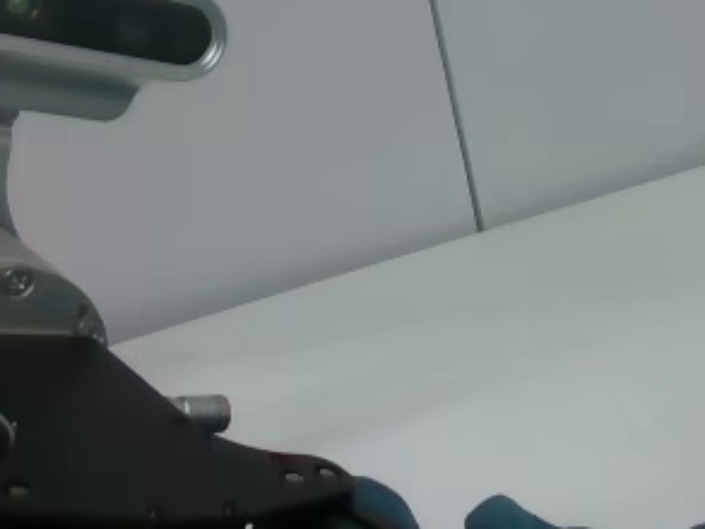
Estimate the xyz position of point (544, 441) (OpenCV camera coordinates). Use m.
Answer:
(0.078, 0.071, 0.588)

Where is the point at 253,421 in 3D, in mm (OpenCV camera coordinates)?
(-45, 72, 676)

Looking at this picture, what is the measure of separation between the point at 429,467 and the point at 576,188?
0.334 metres

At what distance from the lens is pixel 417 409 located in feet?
2.115

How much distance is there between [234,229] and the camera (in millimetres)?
839

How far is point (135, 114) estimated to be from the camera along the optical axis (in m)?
0.809

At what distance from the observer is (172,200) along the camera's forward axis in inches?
32.58

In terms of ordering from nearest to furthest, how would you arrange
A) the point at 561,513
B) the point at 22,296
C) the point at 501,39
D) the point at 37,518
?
1. the point at 37,518
2. the point at 22,296
3. the point at 561,513
4. the point at 501,39

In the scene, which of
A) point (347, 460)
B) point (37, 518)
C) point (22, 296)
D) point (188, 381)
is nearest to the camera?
point (37, 518)

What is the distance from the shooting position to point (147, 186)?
822 millimetres

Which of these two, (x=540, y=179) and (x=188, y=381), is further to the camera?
(x=540, y=179)

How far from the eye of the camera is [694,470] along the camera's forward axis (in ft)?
1.759

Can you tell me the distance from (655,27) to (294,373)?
0.324 metres

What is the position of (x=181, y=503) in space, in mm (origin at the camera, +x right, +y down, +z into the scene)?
(-34, 48, 302)

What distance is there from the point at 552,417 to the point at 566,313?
113mm

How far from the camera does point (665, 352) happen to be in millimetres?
640

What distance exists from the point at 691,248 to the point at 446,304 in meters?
0.131

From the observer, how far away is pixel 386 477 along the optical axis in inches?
23.31

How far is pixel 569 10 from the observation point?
850mm

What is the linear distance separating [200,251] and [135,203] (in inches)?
1.81

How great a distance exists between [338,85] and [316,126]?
2.7cm

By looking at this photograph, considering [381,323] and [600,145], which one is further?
[600,145]
